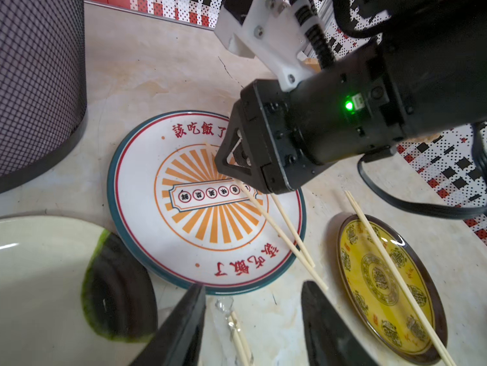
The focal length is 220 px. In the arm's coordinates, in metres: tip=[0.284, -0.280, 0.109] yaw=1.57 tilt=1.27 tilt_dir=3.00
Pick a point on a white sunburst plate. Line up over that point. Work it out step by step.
White sunburst plate: at (191, 227)
Where the gripper would land: (198, 334)
Error right in the picture ≈ -0.021 m
Error up in the picture ≈ 0.074 m
Picture right, in the arm's axes = (cos(yaw), sin(yaw)) = (cos(1.57), sin(1.57)) = (0.001, 1.000)
Picture up, in the arm's axes = (-sin(yaw), cos(yaw)) = (-1.000, 0.001)
Move = error right × picture right + error up × picture up = -0.021 × (0.001, 1.000) + 0.074 × (-1.000, 0.001) = (-0.074, -0.021) m
Goal = tip + move = (0.284, -0.280) + (-0.074, -0.021) = (0.210, -0.301) m
Distance to move = √((-0.074)² + (-0.021)²) = 0.077 m
Lined up before moving (within 0.02 m)? 0.077 ≥ 0.02, so no
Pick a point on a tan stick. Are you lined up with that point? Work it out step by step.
Tan stick: at (299, 240)
Where the gripper would land: (198, 334)
Error right in the picture ≈ 0.083 m
Error up in the picture ≈ 0.074 m
Picture right, in the arm's axes = (cos(yaw), sin(yaw)) = (cos(1.57), sin(1.57)) = (0.001, 1.000)
Picture up, in the arm's axes = (-sin(yaw), cos(yaw)) = (-1.000, 0.001)
Move = error right × picture right + error up × picture up = 0.083 × (0.001, 1.000) + 0.074 × (-1.000, 0.001) = (-0.074, 0.083) m
Goal = tip + move = (0.284, -0.280) + (-0.074, 0.083) = (0.210, -0.197) m
Distance to move = √((-0.074)² + 0.083²) = 0.111 m
Lined up (within 0.02 m)? 0.111 ≥ 0.02, so no
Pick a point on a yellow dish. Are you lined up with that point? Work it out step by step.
Yellow dish: at (383, 307)
Where the gripper would land: (198, 334)
Error right in the picture ≈ 0.203 m
Error up in the picture ≈ 0.036 m
Picture right, in the arm's axes = (cos(yaw), sin(yaw)) = (cos(1.57), sin(1.57)) = (0.001, 1.000)
Picture up, in the arm's axes = (-sin(yaw), cos(yaw)) = (-1.000, 0.001)
Move = error right × picture right + error up × picture up = 0.203 × (0.001, 1.000) + 0.036 × (-1.000, 0.001) = (-0.036, 0.203) m
Goal = tip + move = (0.284, -0.280) + (-0.036, 0.203) = (0.248, -0.077) m
Distance to move = √((-0.036)² + 0.203²) = 0.206 m
Lined up (within 0.02 m)? 0.206 ≥ 0.02, so no
